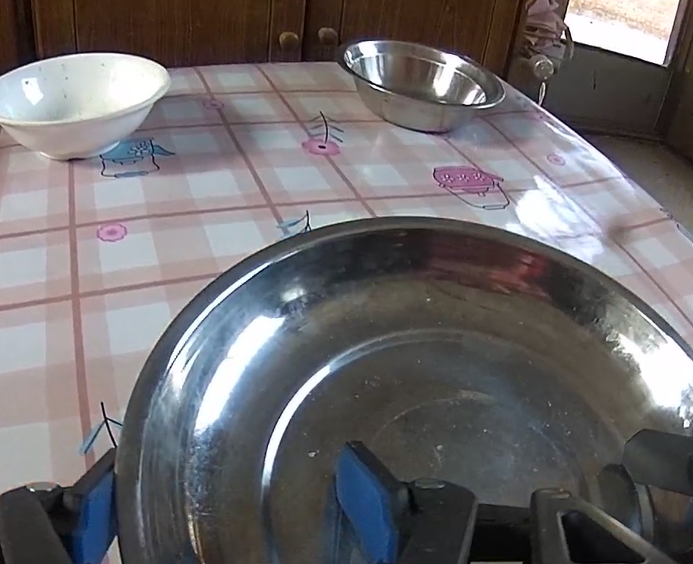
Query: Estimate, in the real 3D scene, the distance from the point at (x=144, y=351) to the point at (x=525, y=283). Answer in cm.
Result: About 18.0 cm
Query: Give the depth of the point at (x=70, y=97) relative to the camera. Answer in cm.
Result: About 43.1 cm
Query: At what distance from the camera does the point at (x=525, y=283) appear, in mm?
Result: About 215 mm
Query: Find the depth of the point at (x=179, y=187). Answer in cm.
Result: About 38.0 cm
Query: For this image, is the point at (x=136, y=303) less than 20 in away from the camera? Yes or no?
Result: Yes
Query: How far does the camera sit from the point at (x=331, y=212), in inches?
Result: About 15.1 in
